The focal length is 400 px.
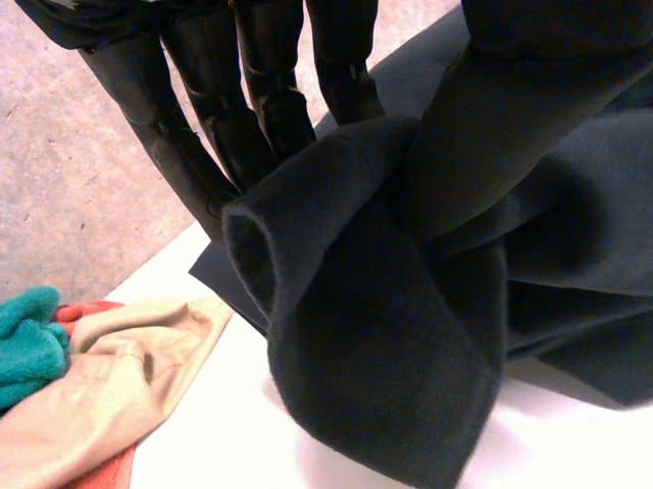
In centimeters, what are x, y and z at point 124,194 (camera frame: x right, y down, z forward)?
(-30.3, -8.1, 59.6)

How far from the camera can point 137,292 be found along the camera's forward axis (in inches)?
21.31

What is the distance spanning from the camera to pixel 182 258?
56.9 cm

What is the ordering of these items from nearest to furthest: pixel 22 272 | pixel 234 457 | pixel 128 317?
1. pixel 234 457
2. pixel 128 317
3. pixel 22 272

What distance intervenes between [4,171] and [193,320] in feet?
1.169

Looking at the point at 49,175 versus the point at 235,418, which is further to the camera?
the point at 49,175

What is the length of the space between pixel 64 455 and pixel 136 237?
1.334 ft

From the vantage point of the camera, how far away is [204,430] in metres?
0.265

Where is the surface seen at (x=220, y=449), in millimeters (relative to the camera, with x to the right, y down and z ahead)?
(-67, 127, 249)

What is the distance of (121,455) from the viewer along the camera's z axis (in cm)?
27.3

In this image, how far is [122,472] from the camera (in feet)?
0.861

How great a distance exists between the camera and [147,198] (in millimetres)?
617

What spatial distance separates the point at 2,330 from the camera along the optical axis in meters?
0.392

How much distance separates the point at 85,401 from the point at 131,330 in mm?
84

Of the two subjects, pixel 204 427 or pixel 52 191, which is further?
pixel 52 191

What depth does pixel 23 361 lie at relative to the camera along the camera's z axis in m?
0.335

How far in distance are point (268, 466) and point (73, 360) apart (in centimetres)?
23.4

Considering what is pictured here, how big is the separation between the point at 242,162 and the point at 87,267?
55.7 centimetres

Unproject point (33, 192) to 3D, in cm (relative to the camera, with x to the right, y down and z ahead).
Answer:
(-38.8, -7.4, 52.3)

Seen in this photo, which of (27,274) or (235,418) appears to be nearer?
(235,418)

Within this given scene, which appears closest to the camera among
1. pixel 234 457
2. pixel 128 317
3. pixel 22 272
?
pixel 234 457

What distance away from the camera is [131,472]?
0.857ft

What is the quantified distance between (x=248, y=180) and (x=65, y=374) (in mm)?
319
